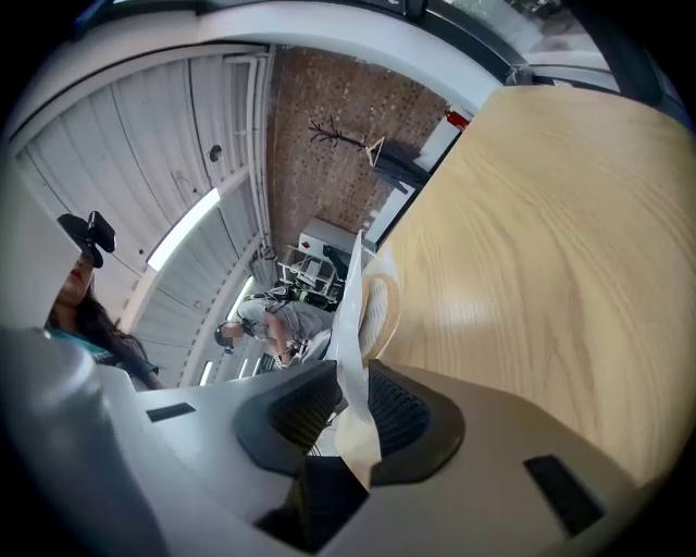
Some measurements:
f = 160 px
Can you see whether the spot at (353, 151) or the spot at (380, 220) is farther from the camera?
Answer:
the spot at (380, 220)
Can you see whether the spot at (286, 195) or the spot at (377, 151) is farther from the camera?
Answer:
the spot at (286, 195)
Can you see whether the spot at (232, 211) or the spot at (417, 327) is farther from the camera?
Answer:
the spot at (232, 211)
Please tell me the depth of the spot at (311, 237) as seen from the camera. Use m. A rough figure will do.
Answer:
approximately 2.8m
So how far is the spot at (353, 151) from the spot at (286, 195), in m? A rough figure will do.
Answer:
approximately 1.5m
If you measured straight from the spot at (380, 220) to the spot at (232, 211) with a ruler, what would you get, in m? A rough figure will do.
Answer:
approximately 2.7m
